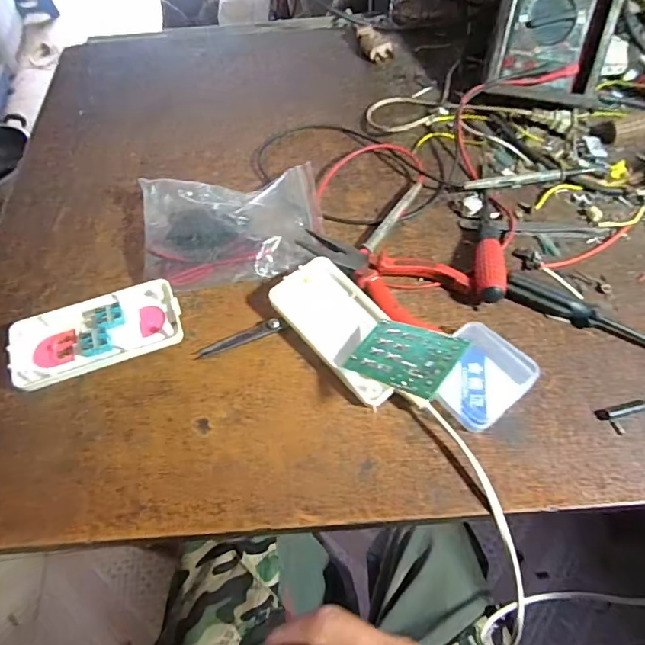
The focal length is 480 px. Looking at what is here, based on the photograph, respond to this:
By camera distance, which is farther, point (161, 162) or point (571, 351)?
point (161, 162)

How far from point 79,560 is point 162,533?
0.940 metres

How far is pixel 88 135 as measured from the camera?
53.2cm

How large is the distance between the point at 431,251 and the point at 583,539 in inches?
36.59

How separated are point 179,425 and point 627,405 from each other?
0.325 meters

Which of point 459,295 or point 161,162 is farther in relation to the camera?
point 161,162

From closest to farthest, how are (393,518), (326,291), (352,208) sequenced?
(393,518), (326,291), (352,208)

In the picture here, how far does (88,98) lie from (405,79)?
36.7cm

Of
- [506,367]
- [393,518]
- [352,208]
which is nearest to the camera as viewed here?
[393,518]

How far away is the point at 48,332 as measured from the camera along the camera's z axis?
1.266 feet

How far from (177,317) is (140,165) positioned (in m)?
0.205

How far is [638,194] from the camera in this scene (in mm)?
453

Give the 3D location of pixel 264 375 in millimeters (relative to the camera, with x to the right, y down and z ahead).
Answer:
(-46, 42, 374)

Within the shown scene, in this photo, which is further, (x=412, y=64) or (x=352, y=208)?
(x=412, y=64)

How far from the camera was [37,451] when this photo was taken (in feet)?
1.124

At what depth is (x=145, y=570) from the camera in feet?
3.431

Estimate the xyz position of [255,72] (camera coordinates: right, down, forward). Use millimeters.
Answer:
(-80, -296, 580)

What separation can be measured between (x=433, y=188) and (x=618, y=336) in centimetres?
21.1

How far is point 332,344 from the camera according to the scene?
373 mm

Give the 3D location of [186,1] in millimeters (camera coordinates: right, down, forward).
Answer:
(-558, -1313, 2018)

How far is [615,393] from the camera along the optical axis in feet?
1.161

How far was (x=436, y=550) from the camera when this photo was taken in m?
0.604

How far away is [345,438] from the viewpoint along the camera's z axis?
1.128 feet
